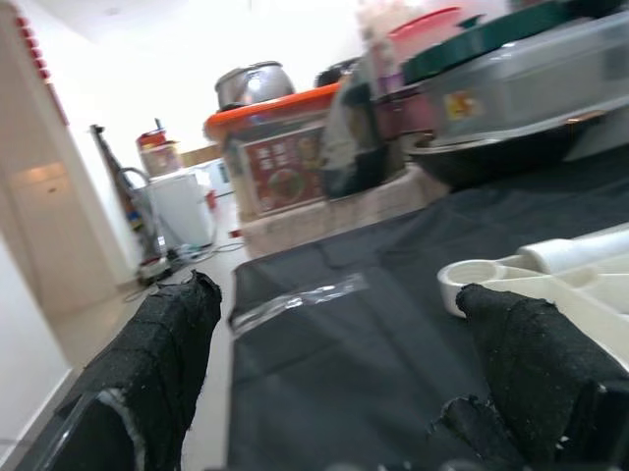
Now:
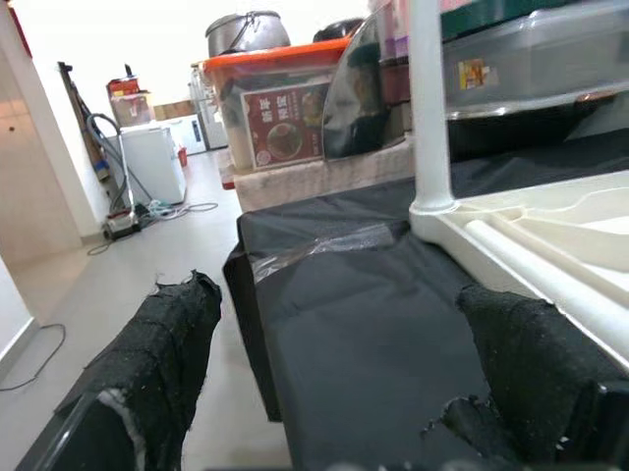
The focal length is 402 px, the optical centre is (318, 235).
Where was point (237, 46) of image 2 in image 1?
[241, 99]
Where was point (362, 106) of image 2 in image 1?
[359, 144]
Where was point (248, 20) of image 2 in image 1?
[250, 72]
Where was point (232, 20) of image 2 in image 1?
[237, 73]
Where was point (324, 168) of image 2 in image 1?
[327, 208]
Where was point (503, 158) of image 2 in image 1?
[496, 187]
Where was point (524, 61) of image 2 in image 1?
[504, 91]
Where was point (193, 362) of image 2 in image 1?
on the gripper
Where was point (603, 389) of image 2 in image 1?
on the gripper
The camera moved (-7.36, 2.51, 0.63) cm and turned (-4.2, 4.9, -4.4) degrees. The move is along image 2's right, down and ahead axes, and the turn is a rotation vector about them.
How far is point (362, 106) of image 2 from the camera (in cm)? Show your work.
In image 1: (359, 144)
Lens distortion: small
Corrected for the turn = (359, 144) rotated by (4.2, -4.9, 4.4) degrees = (333, 115)
Shift in x = 333 − 362 = -29 px
Pixels from centre = 333 − 318 = 15 px
Depth = (focal length × move right − pixels from centre × move ahead) / shift = (402 × (-7.36) − 15 × 0.63) / (-29) = (-2958.72 − 9.45) / (-29) = -2968.17 / (-29) = 102.4 cm
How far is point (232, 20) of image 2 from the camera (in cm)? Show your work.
In image 1: (237, 73)
Lens distortion: small
Corrected for the turn = (237, 73) rotated by (4.2, -4.9, 4.4) degrees = (212, 26)
Shift in x = 212 − 232 = -20 px
Pixels from centre = 212 − 318 = -106 px
Depth = (focal length × move right − pixels from centre × move ahead) / shift = (402 × (-7.36) − (-106) × 0.63) / (-20) = (-2958.72 − (-66.78)) / (-20) = -2891.94 / (-20) = 144.6 cm
